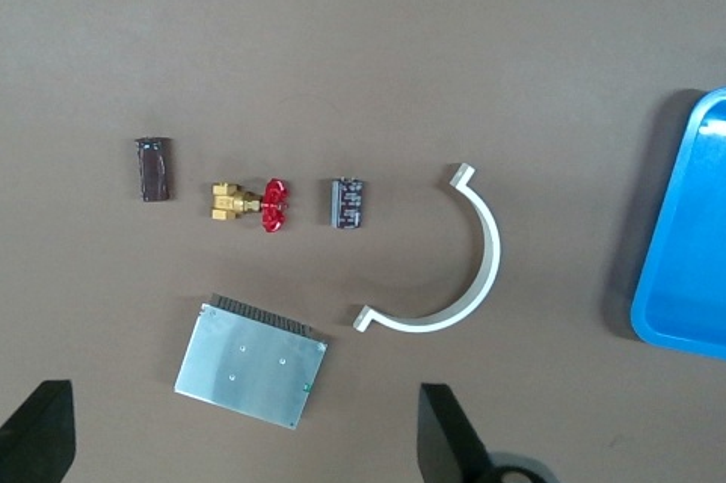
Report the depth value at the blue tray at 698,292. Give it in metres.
About 0.607 metres.

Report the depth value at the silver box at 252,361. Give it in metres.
About 0.581 metres.

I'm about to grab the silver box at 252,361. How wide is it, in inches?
About 5.1 inches.

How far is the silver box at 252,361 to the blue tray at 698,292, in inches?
About 18.5 inches.

